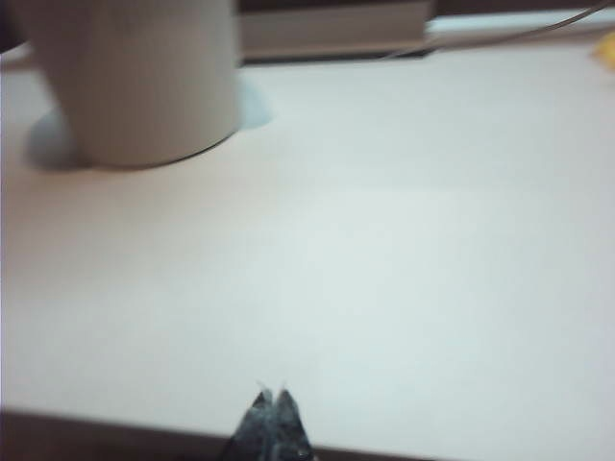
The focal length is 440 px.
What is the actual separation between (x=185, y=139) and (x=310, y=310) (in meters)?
0.259

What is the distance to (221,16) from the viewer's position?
43.3 centimetres

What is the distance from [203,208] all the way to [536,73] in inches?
17.43

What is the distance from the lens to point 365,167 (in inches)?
16.00

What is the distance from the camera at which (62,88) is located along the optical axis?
1.315 feet

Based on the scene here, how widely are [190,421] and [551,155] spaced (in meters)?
0.360

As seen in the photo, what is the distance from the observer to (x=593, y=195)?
1.110ft

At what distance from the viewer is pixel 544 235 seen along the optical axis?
308 millimetres

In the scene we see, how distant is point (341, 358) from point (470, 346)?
0.071 meters

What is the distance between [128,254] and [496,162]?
0.319 metres

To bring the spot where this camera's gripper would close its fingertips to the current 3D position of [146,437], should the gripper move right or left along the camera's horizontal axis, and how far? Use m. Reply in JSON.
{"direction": "left", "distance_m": 0.077}

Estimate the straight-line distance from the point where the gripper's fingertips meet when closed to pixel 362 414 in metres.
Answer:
0.138

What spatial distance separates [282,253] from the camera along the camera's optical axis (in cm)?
32.2

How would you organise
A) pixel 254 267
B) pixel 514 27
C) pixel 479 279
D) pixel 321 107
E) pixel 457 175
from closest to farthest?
pixel 479 279
pixel 254 267
pixel 457 175
pixel 321 107
pixel 514 27

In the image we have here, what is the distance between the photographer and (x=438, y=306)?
26.7 centimetres

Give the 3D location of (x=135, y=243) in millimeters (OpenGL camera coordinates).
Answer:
(-142, -11, -350)

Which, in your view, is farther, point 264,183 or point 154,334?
point 264,183

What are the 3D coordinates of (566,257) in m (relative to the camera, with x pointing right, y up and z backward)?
(0.166, -0.019, -0.288)

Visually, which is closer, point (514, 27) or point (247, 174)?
point (247, 174)

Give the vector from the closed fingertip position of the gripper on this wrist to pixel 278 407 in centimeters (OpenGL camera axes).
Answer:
(-0.9, -5.4, -12.9)

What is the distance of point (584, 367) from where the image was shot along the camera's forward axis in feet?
0.740

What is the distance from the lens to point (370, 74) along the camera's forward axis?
0.602 meters

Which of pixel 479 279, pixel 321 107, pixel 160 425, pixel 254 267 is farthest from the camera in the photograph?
pixel 321 107

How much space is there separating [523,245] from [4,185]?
1.602 feet

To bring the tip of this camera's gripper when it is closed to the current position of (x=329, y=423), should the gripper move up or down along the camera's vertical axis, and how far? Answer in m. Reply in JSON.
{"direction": "down", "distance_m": 0.058}

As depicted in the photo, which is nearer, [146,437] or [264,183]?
[146,437]

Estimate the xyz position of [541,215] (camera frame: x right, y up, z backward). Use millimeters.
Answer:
(169, 10, -326)
